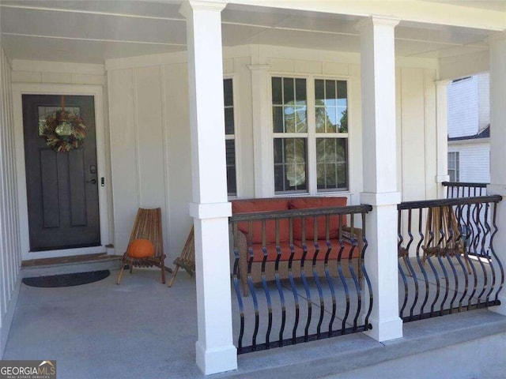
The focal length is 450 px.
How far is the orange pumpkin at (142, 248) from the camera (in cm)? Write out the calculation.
Endpoints: (126, 250), (155, 250)
Real span: about 28.9 cm
Apparent span = 155 - 126 = 29 px
Distance = focal length * real span / apparent span = 450 * 28.9 / 29 = 448.4 cm
